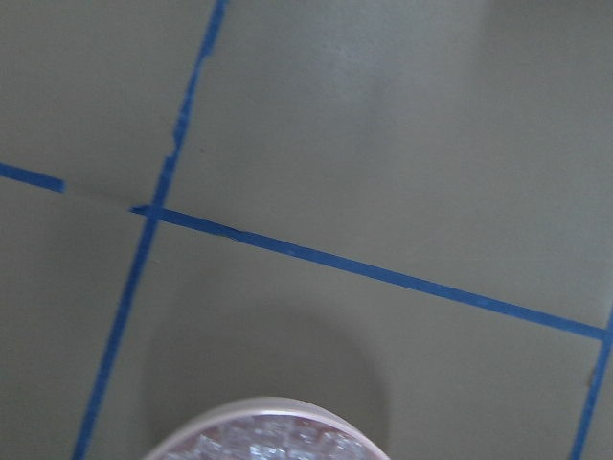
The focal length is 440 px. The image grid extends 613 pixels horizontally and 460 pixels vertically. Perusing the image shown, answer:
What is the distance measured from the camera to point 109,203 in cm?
35.0

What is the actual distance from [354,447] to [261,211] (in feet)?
0.628

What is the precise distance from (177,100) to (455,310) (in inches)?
11.37

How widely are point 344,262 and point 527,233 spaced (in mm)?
162

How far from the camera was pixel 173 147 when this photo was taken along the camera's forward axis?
355 mm

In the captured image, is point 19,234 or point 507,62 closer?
point 19,234

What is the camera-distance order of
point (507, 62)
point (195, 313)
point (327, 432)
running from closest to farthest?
point (327, 432)
point (195, 313)
point (507, 62)

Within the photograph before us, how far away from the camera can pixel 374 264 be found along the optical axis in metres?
0.371

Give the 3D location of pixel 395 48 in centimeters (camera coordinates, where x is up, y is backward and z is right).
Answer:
(15.1, -37.2, 7.3)

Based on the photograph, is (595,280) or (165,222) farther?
(595,280)

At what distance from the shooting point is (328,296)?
36.7 centimetres

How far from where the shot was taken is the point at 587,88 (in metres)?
0.389

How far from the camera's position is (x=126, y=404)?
35.1 centimetres

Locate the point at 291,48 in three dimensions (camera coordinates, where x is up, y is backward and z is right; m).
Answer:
(0.148, -0.364, -0.013)

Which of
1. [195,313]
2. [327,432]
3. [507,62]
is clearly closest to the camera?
[327,432]

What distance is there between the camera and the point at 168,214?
1.162ft

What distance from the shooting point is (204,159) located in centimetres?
35.7

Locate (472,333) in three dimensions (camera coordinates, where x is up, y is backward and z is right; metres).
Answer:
(-0.089, -0.379, 0.141)

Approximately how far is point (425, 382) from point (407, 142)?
0.204 metres

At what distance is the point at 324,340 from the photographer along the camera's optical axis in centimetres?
36.7

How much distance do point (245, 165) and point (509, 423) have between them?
315 millimetres

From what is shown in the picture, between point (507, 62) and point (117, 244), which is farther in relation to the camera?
point (507, 62)

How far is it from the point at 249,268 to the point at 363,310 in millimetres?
101
